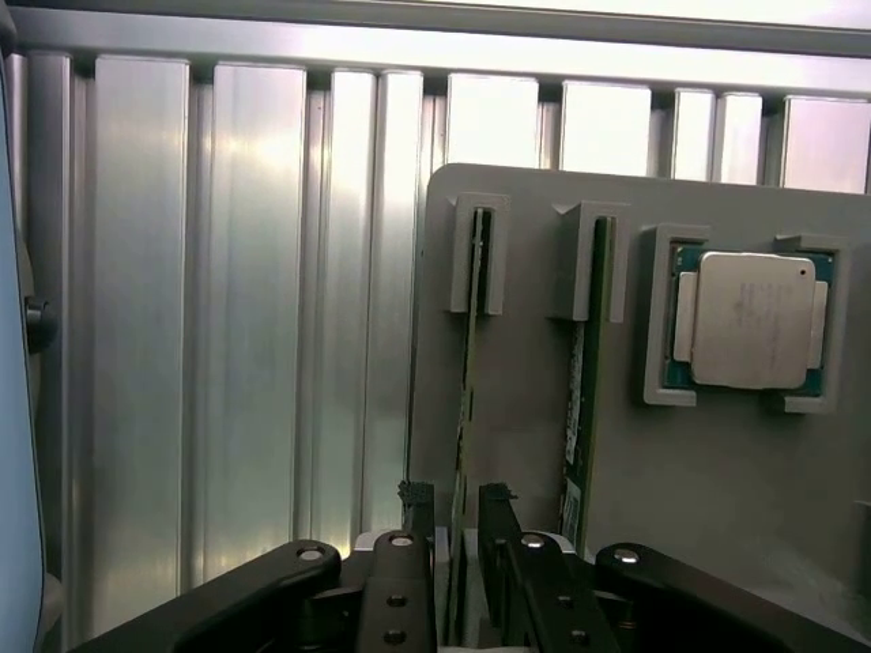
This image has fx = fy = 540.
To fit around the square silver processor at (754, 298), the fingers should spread 0.04 m.
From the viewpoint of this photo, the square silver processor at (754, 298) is 0.17 m away.
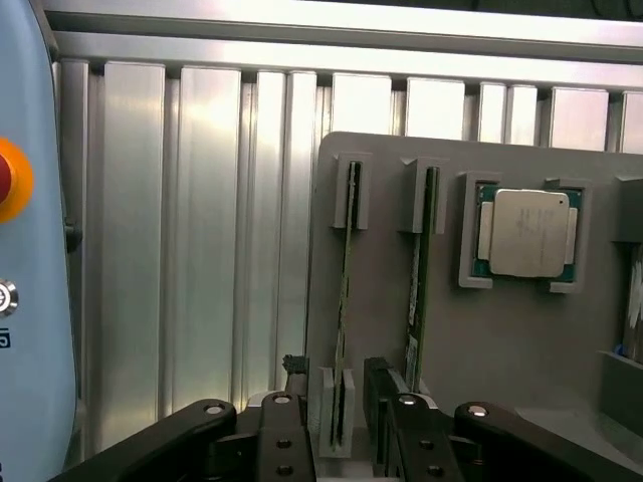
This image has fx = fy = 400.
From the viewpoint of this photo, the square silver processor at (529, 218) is 0.19 m away.
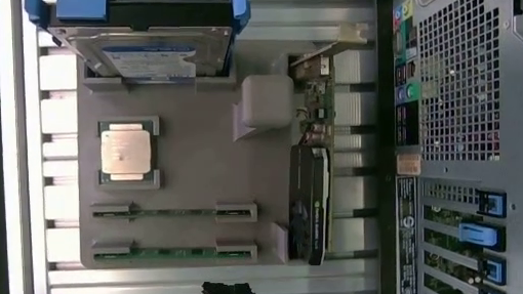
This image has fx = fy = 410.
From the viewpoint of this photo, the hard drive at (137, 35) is 0.23 m away.
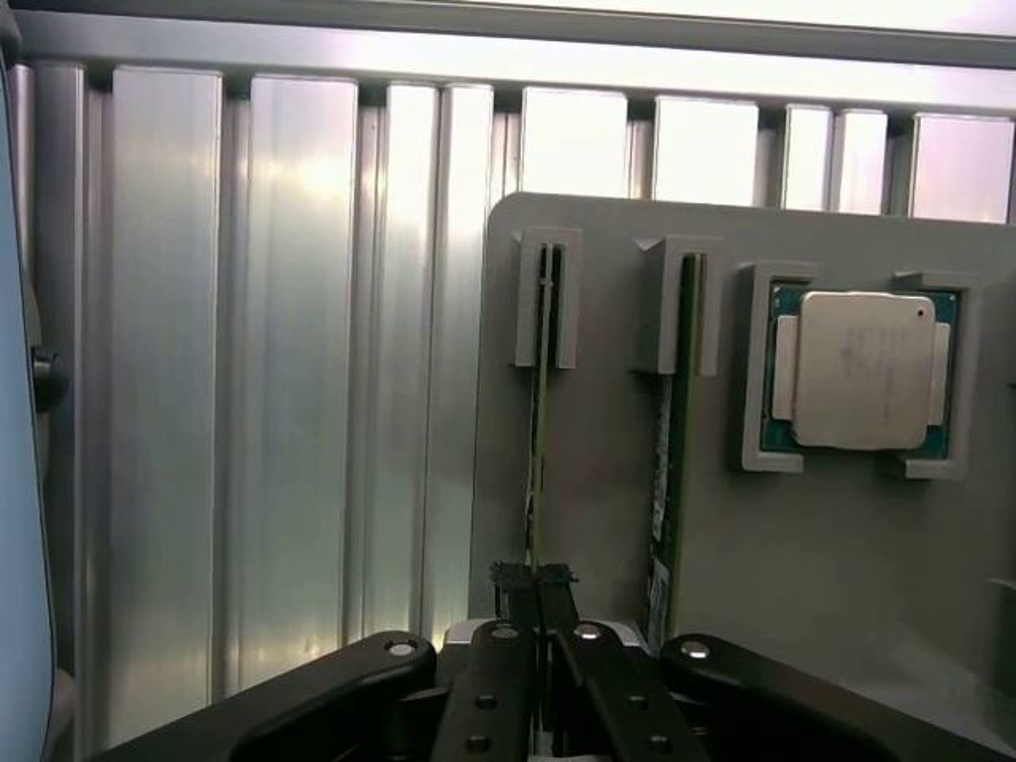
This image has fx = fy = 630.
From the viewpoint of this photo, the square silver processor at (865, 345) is 0.17 m away.
